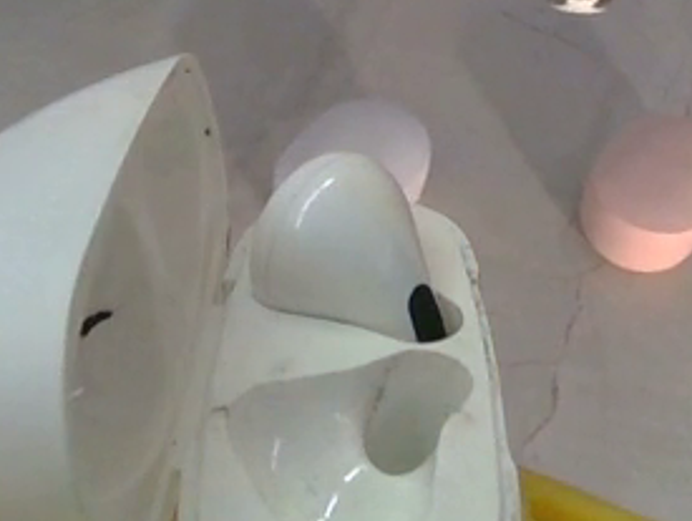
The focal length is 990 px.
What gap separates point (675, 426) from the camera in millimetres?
289

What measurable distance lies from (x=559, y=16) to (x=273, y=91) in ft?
0.427

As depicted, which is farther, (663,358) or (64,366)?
(663,358)

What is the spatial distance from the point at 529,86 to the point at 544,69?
0.013m

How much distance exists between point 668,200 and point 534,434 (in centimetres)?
8.7

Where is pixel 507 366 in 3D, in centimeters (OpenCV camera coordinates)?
(4.8, 3.1, 29.8)

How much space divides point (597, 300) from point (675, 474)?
0.060m

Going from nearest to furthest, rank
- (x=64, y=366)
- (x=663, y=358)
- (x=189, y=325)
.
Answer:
1. (x=64, y=366)
2. (x=189, y=325)
3. (x=663, y=358)

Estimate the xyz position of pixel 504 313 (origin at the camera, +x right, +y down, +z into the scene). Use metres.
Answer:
(0.049, 0.016, 0.310)

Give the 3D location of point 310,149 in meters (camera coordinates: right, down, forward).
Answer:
(-0.011, -0.036, 0.313)

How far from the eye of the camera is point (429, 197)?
0.338m

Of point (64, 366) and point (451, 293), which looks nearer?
point (64, 366)

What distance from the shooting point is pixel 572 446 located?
0.928 feet

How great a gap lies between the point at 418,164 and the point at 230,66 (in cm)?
9.9

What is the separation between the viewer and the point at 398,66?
38.0cm

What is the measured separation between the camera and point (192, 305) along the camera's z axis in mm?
74

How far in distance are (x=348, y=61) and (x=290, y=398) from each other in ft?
1.074

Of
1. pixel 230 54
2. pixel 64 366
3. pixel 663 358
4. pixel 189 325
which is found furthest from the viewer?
pixel 230 54

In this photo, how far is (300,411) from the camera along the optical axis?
6.4 cm

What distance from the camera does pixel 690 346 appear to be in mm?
307

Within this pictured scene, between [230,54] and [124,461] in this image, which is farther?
[230,54]

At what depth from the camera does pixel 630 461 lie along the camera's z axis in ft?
0.923

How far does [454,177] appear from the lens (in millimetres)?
345
